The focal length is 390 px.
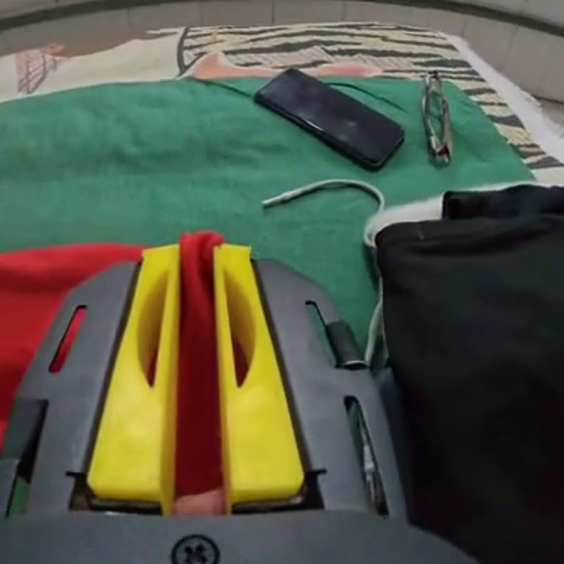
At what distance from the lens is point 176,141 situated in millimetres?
448

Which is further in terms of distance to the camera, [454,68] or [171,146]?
[454,68]

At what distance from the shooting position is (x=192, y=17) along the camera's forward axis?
3.510ft

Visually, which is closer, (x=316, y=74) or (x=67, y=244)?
(x=67, y=244)

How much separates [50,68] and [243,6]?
0.769 meters

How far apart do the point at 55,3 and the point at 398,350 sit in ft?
4.678

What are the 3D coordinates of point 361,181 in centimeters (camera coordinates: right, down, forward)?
(9.4, -11.4, 44.0)

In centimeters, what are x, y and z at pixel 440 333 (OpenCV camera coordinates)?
(8.6, 2.8, 20.3)

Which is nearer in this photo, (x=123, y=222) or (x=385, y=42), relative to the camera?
(x=123, y=222)

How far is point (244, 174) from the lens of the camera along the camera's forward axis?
43.2 cm

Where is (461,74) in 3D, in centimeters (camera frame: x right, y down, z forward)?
(33.6, -35.8, 61.0)

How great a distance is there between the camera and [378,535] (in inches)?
2.00

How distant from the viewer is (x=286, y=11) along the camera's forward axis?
1104 mm

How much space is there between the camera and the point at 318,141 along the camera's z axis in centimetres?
46.9

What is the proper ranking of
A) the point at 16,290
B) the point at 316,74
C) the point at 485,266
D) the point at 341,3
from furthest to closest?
the point at 341,3 → the point at 316,74 → the point at 16,290 → the point at 485,266

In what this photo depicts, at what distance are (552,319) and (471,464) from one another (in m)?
0.088

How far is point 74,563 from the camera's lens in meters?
0.040

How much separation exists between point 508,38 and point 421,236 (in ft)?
5.021

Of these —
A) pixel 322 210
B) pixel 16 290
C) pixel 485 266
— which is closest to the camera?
pixel 485 266

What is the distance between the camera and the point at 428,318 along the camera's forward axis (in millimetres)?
211

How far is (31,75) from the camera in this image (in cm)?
55.9

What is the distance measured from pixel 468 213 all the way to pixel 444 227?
0.175 feet

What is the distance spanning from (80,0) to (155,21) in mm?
267
